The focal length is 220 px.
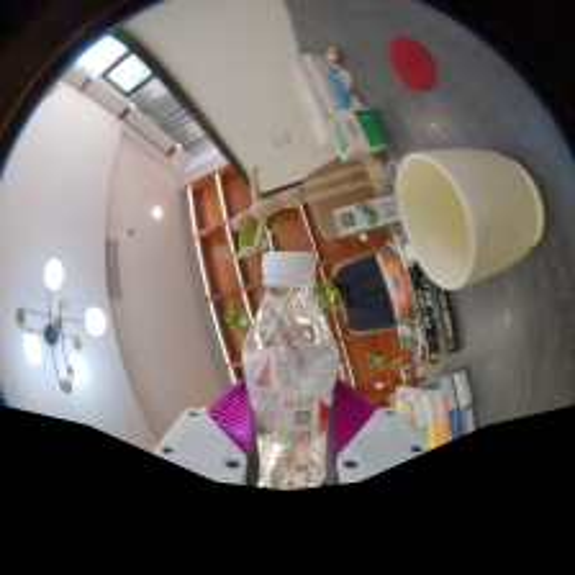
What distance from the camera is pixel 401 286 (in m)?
0.389

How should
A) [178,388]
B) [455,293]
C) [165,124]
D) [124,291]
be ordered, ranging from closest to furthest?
[455,293] → [124,291] → [178,388] → [165,124]

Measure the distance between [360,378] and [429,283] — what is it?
2.406m

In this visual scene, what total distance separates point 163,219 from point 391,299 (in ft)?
8.437

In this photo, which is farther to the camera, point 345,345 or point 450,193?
point 345,345

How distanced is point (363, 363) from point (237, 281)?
5.721 ft

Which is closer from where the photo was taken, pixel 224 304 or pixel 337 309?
pixel 337 309

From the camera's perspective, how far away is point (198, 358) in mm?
2214

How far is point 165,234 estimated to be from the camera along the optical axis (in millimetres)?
2235

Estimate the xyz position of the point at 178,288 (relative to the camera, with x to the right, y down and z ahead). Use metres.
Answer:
(-1.198, 0.022, 2.244)

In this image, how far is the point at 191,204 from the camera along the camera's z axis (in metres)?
2.622

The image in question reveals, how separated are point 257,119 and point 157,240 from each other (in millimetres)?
1884

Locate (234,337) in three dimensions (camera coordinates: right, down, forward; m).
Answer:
(-0.636, 0.603, 2.572)

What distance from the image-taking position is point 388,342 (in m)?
2.244

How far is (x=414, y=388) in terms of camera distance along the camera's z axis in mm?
344

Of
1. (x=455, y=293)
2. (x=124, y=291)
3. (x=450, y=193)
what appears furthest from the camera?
(x=124, y=291)

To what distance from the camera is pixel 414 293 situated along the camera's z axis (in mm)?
336

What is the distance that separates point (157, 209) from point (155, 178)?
1.521 feet

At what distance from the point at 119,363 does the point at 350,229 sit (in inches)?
66.06

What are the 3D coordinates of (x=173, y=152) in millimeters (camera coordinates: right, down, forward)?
(-1544, -1796, 2309)

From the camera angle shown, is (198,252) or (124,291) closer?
(124,291)

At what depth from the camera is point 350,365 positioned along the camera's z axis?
7.800 feet

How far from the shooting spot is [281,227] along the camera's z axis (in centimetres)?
247.8
